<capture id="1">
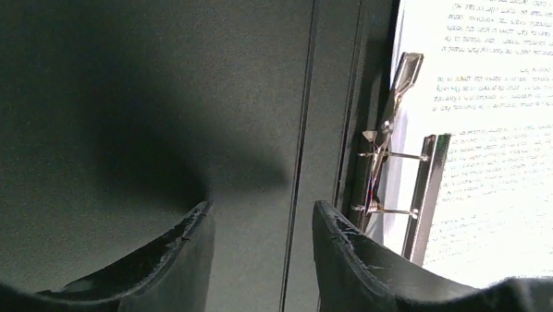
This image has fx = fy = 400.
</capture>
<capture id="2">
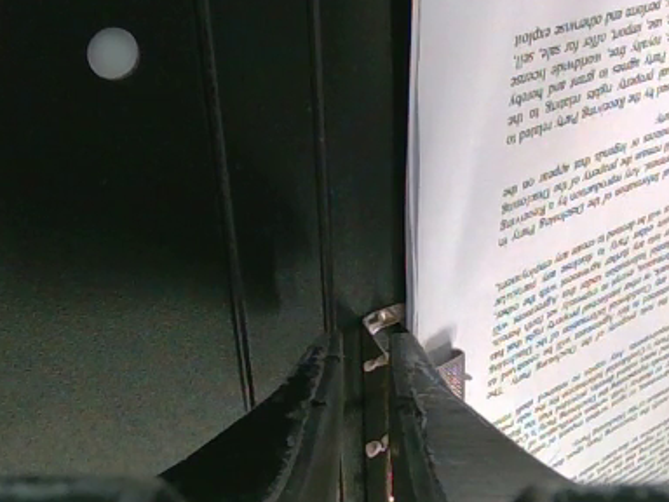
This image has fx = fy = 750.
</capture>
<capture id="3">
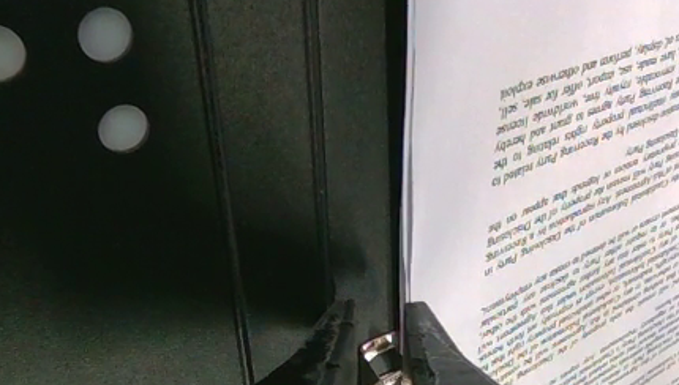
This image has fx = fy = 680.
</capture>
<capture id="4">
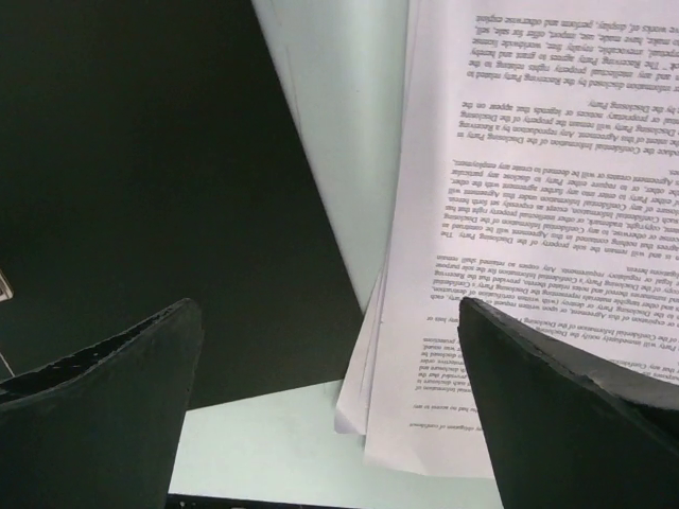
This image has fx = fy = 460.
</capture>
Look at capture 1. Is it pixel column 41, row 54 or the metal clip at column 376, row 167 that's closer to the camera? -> Pixel column 41, row 54.
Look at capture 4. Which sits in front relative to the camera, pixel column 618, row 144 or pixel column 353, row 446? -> Pixel column 618, row 144.
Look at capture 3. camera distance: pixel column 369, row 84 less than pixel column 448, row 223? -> Yep.
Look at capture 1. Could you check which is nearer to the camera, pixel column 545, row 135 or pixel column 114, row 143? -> Pixel column 114, row 143.
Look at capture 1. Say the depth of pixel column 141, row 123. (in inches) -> About 5.2 inches.
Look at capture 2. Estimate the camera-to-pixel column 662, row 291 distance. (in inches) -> About 8.9 inches.
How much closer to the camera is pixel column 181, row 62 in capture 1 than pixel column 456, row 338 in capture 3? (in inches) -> 1.8 inches.
